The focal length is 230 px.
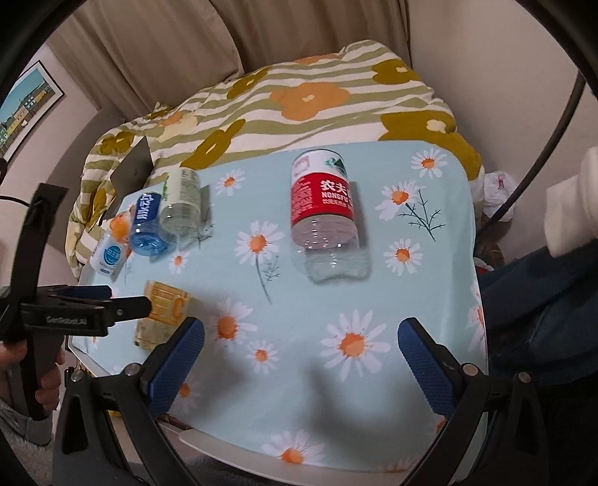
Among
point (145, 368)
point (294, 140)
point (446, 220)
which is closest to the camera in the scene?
point (145, 368)

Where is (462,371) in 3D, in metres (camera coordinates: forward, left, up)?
(0.062, -0.061, -0.044)

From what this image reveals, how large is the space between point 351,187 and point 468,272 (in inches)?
6.66

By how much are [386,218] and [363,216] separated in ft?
0.084

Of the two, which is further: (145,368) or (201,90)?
(201,90)

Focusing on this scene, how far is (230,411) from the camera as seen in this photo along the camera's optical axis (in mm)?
193

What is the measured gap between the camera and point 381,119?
0.422 metres

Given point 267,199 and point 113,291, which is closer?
point 267,199

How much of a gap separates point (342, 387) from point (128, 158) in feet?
3.319

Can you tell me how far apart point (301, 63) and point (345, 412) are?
1340 millimetres

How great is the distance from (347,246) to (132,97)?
1.925 meters

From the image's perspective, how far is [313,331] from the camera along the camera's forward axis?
0.690ft

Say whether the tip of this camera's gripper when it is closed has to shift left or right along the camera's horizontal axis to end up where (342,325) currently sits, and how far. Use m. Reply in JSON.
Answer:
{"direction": "right", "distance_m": 0.039}

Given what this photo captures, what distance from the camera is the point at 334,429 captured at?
16.3 centimetres

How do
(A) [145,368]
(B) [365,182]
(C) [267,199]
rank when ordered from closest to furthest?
1. (A) [145,368]
2. (B) [365,182]
3. (C) [267,199]

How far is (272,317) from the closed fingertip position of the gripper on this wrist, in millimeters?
106

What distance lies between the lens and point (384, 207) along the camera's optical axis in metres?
0.243

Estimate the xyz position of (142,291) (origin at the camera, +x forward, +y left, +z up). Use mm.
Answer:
(298, 247, -57)

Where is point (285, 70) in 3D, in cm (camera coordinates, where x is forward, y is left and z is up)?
(82.1, 6.5, 86.4)

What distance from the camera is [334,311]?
0.698ft

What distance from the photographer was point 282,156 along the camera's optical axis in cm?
32.3

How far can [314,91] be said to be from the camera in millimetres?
706

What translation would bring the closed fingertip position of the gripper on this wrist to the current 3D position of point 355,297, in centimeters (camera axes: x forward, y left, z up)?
(8.3, -5.2, -0.4)

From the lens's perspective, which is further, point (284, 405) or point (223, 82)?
point (223, 82)

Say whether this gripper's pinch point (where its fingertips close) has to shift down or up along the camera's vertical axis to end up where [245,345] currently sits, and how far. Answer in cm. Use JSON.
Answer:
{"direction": "down", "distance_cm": 5.8}

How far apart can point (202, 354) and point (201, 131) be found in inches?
37.79

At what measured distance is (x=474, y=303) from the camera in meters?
0.135
